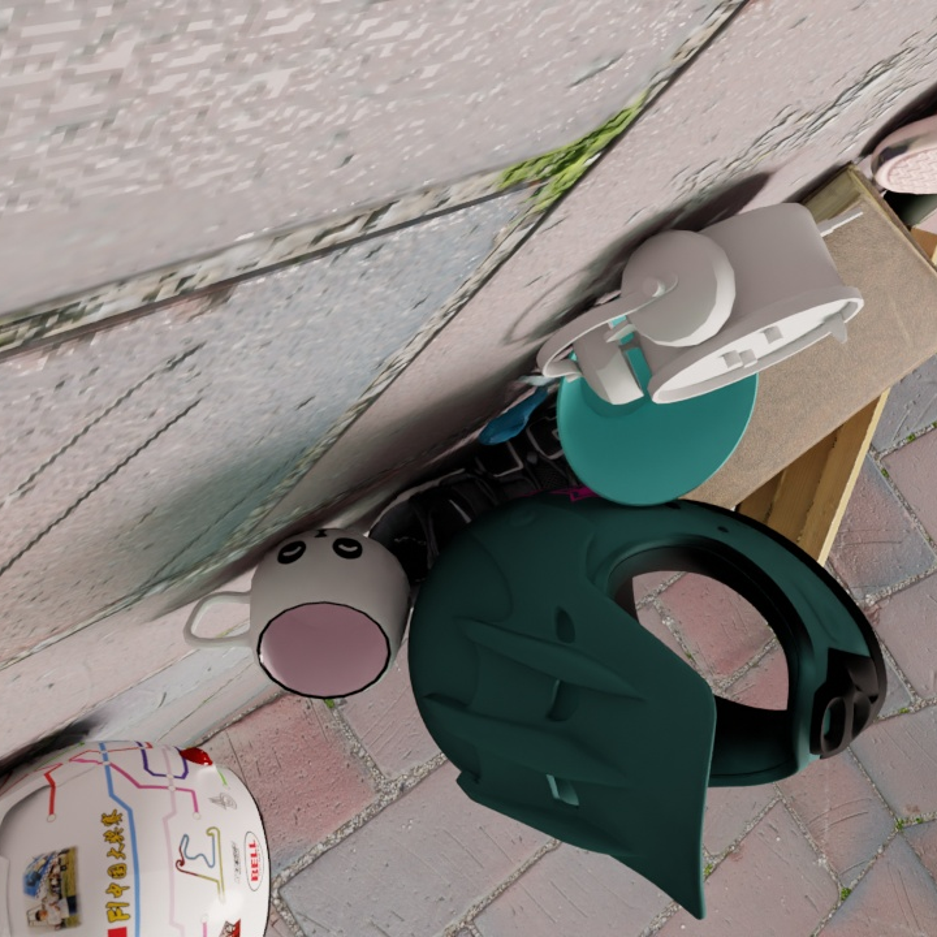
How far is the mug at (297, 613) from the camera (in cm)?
66.9
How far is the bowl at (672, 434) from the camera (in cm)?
63.6
